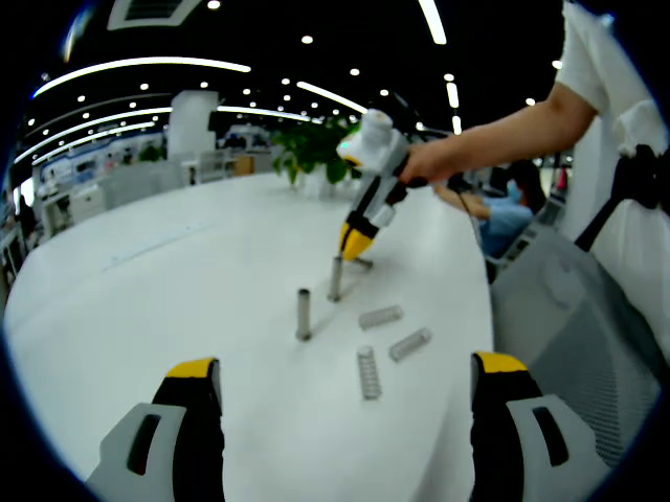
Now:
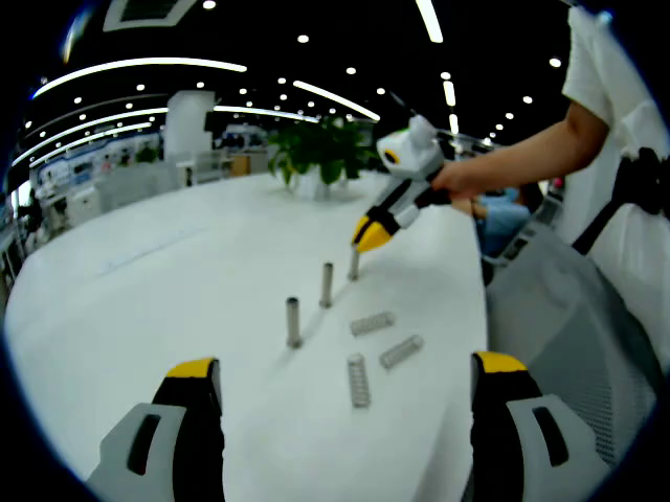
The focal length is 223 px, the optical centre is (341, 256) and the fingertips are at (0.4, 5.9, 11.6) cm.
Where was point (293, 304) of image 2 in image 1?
[305, 296]
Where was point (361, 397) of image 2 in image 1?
[371, 389]
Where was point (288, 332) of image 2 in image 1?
[298, 324]
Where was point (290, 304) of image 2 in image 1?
[301, 296]
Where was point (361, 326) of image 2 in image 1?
[370, 320]
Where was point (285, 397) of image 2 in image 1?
[294, 390]
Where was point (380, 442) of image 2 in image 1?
[390, 434]
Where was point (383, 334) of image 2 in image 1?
[392, 327]
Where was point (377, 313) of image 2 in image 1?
[385, 307]
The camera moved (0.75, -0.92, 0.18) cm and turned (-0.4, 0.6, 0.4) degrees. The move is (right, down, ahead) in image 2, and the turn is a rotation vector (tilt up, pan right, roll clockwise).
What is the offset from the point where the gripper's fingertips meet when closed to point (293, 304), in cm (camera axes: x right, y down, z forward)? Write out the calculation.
Match in image 1: (305, 296)
Lens distortion: too large to triangulate
Depth by eye ~ 18.3 cm
Right of the camera ~ -4.1 cm
Down from the camera ~ 4.1 cm
From the fingertips = (right, down, depth) - fingertips = (-4.1, 4.1, 18.3) - (0.4, 5.9, 11.6) = (-4.5, -1.8, 6.7) cm
Would closing now pinch that exact spot? no
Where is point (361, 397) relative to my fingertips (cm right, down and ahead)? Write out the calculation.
Match in image 1: (371, 389)
Lens distortion: too large to triangulate
Depth by eye ~ 16.4 cm
Right of the camera ~ 1.7 cm
Down from the camera ~ 12.2 cm
From the fingertips = (right, down, depth) - fingertips = (1.7, 12.2, 16.4) - (0.4, 5.9, 11.6) = (1.3, 6.3, 4.8) cm
Would closing now pinch that exact spot? no
